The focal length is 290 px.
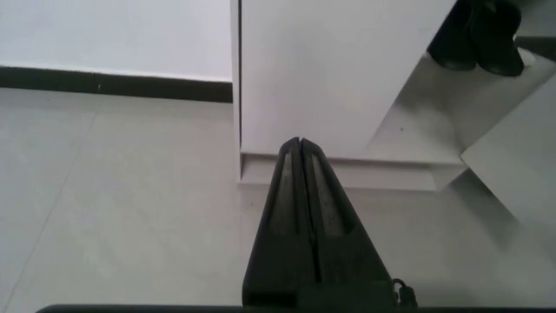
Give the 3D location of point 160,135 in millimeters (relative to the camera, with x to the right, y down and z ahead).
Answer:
(-253, -55, 623)

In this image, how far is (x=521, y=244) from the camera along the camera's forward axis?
0.58m

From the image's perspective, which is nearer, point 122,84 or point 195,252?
point 195,252

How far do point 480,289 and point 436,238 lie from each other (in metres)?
0.11

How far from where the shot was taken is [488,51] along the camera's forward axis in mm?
377

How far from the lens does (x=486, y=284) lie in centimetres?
53.0

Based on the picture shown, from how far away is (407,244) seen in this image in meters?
0.56

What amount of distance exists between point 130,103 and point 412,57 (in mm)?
596

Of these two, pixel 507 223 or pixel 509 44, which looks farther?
pixel 507 223

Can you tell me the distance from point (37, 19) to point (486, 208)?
988 mm

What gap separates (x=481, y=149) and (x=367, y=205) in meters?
0.23

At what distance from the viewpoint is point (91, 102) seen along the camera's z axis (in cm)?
64.9

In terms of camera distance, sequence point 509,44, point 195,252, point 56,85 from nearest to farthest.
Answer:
point 509,44, point 195,252, point 56,85

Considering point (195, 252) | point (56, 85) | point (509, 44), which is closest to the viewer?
point (509, 44)

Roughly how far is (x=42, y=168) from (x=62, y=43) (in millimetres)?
252

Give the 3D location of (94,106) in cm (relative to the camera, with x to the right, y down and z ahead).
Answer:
(-41.2, -12.2, 64.2)

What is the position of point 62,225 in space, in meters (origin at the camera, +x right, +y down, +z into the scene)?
(-0.376, 0.116, 0.499)

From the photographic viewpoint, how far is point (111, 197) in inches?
21.12

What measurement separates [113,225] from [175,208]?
0.11 meters

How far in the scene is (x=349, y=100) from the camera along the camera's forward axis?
394mm

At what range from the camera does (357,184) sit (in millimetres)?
600

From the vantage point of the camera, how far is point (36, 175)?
54.5 centimetres

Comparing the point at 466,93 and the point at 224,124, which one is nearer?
the point at 466,93
